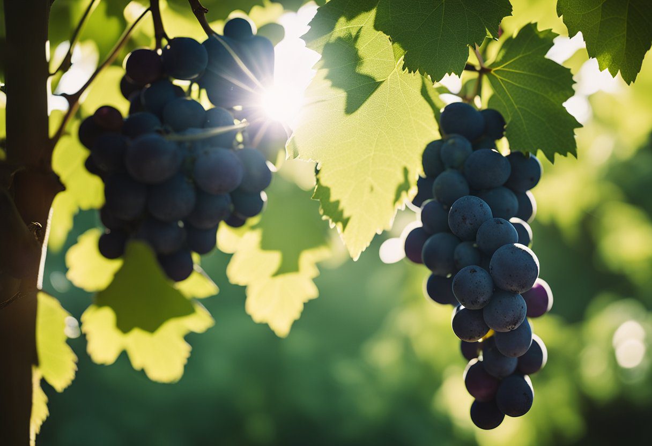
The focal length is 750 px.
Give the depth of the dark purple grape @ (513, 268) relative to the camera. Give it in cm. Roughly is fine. around 24 cm
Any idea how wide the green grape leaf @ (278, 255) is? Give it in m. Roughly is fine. around 0.08 m
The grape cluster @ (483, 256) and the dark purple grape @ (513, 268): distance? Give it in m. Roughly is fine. around 0.02 m
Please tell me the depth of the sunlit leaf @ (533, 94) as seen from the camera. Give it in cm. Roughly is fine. around 28 cm
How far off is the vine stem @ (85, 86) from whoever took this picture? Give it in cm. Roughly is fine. around 30 cm
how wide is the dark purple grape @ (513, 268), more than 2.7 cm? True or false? false
